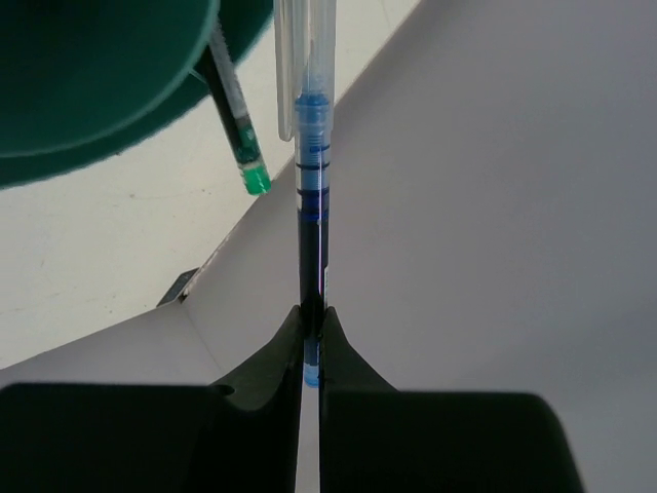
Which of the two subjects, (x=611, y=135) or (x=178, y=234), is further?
(x=178, y=234)

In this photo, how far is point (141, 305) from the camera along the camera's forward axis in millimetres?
600

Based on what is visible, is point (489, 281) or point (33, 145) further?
point (489, 281)

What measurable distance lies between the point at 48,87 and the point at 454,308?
0.391 metres

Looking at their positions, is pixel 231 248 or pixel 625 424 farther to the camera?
pixel 231 248

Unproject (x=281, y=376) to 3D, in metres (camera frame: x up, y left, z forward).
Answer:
(-0.023, 0.009, 0.075)

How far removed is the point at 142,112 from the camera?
8.8cm

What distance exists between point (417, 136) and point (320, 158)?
0.312m

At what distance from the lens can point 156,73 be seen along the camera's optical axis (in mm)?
85

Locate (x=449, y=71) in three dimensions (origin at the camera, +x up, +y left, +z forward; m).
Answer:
(0.163, -0.108, 0.358)

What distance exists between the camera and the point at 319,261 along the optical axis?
0.393 feet

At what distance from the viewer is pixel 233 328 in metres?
0.642

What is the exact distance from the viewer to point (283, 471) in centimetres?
6.9

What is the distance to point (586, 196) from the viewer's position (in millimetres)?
322

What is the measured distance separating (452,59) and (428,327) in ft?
0.872

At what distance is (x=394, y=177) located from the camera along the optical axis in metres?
0.415

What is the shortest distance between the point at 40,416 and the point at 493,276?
39.5 cm

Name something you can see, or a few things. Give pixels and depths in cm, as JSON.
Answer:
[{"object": "teal organiser", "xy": [92, 72], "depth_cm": 8.8}]
